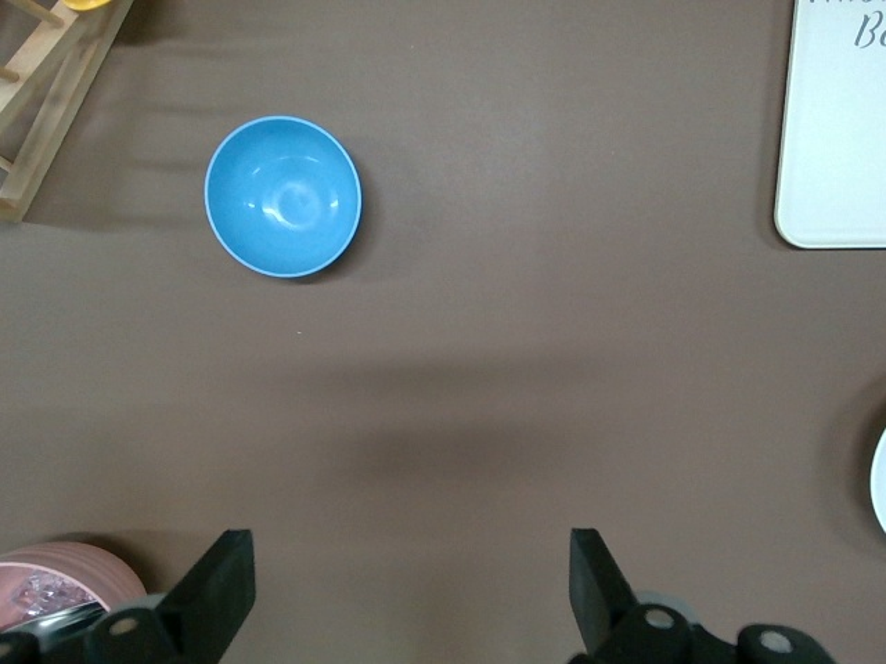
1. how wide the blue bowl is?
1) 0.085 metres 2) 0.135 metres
2
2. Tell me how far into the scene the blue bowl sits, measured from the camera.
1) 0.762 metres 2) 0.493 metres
2
